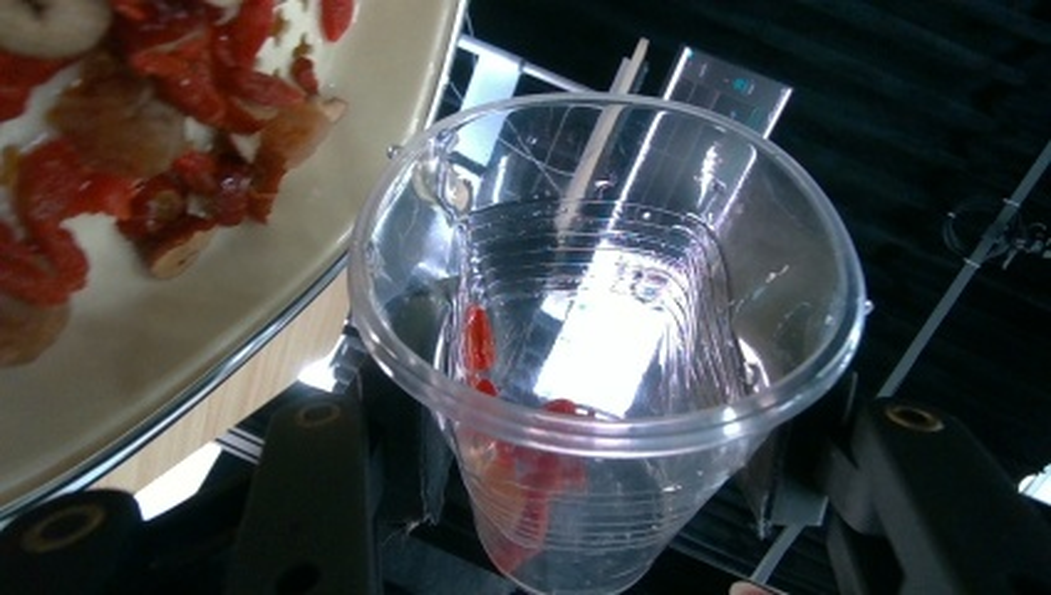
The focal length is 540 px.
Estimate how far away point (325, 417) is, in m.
0.069
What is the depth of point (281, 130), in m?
0.116
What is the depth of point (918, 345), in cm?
230.1
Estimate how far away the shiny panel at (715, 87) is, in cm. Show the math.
Actual size: about 36.1 cm
Opposite edges: (673, 70), (779, 113)
Apparent size = sqrt((779 - 673)^2 + (113 - 70)^2) = 114 px
Depth = focal length * actual size / apparent size = 540 * 36.1 / 114 = 171.0 cm
